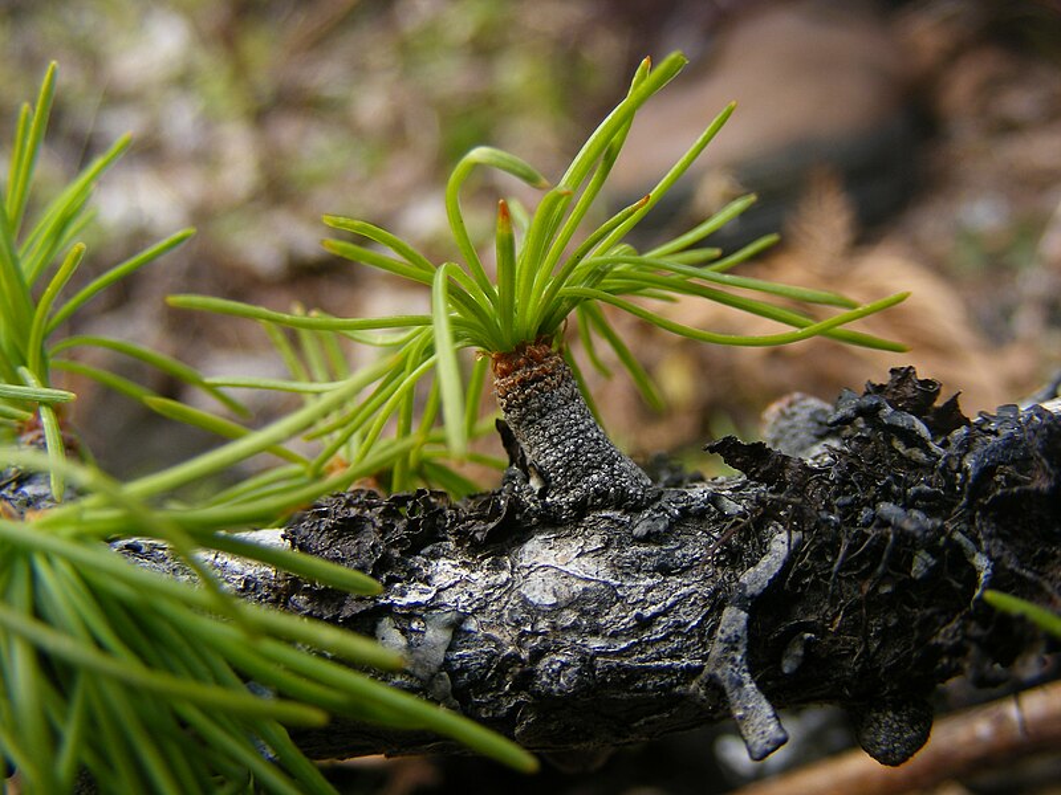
Prompt: I want to know how far the green foliage sprig near (557, 281) is from the camera.
Response: about 0.080 m

Prompt: Please, the length of the green foliage sprig near (557, 281)?
Response: about 0.050 m

